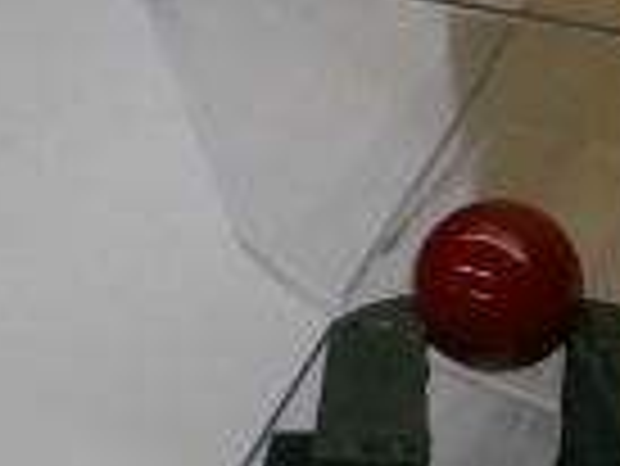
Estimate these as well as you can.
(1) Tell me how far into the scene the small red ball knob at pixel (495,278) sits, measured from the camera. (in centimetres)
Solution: about 10.0 centimetres
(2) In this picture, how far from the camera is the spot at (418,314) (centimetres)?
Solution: about 10.8 centimetres
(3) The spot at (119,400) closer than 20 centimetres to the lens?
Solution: no
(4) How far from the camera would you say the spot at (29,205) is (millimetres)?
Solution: about 373 millimetres
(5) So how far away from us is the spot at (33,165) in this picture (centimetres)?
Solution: about 39.2 centimetres
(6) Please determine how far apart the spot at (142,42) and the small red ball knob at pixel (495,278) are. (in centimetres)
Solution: about 36.6 centimetres
